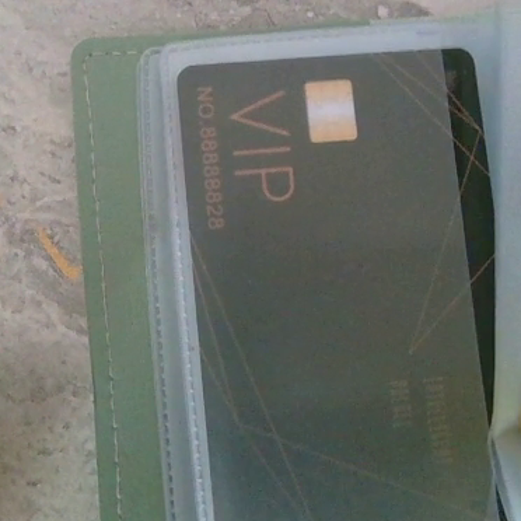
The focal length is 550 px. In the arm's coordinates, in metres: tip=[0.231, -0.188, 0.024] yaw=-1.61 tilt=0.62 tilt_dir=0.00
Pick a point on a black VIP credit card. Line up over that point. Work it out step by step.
Black VIP credit card: pixel (339, 185)
Spot straight below the gripper: (250, 402)
Error right in the picture ~ 0.016 m
Error up in the picture ~ 0.038 m
Picture right, in the arm's axes = (cos(yaw), sin(yaw)) = (cos(-1.61), sin(-1.61)) = (-0.039, -0.999)
Picture up, in the arm's axes = (-sin(yaw), cos(yaw)) = (0.999, -0.039)
Move = error right * picture right + error up * picture up = 0.016 * (-0.039, -0.999) + 0.038 * (0.999, -0.039) = (0.037, -0.017) m
Goal = tip + move = (0.231, -0.188) + (0.037, -0.017) = (0.268, -0.205) m
Length of the move = sqrt(0.037**2 + (-0.017)**2) = 0.041 m
Lined up before moving (within 0.02 m)? 0.041 >= 0.02, so no
